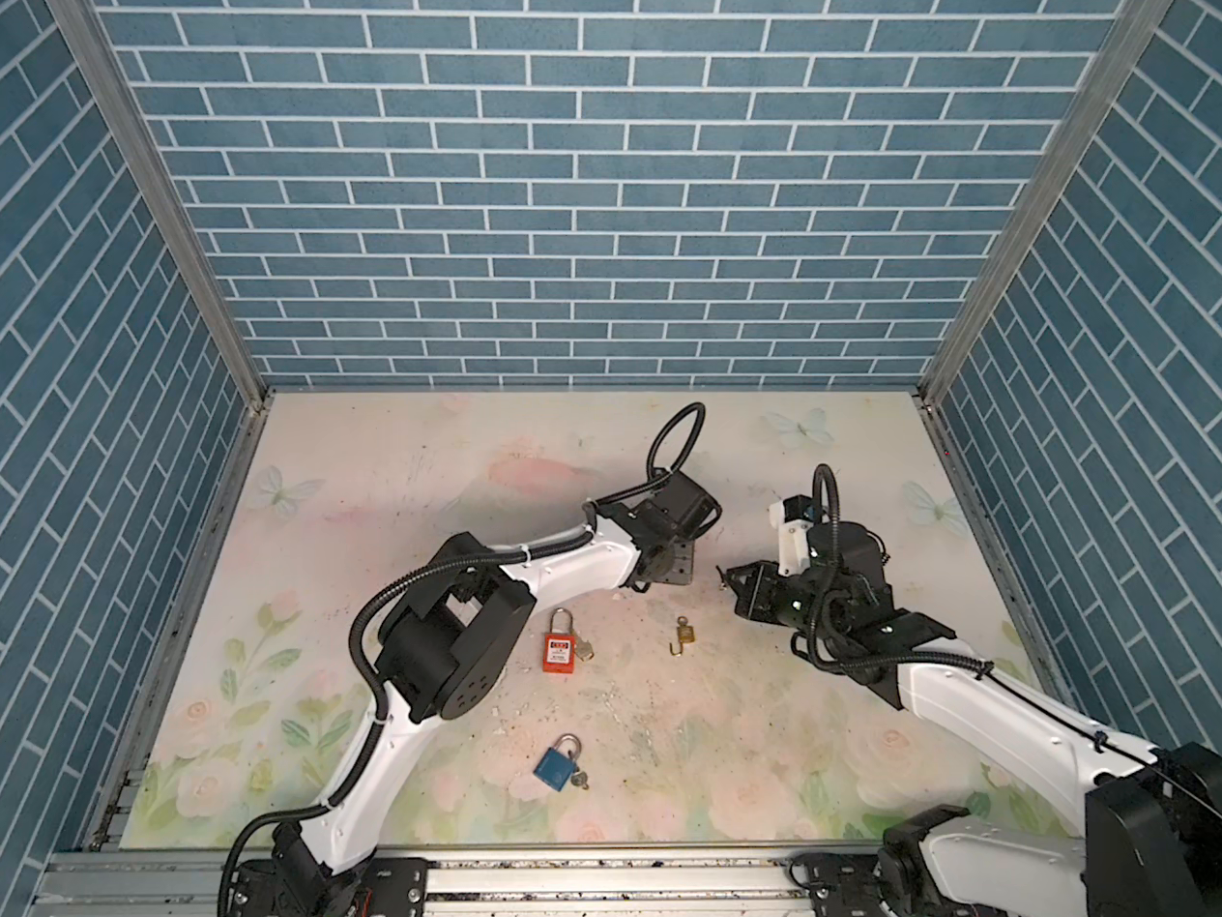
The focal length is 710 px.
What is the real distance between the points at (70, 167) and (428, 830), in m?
0.858
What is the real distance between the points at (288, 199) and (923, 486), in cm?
103.9
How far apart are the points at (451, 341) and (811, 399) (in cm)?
62.3
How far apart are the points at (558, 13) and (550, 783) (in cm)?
88.4
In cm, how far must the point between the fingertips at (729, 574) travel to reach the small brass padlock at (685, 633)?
11.6
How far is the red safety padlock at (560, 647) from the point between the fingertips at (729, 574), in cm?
23.6
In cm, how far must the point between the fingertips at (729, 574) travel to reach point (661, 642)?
14.0
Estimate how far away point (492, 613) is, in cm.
55.8
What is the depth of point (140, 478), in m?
0.946
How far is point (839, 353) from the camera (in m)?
1.223
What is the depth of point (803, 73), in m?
0.867
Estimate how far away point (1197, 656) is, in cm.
75.5
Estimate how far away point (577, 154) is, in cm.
94.6
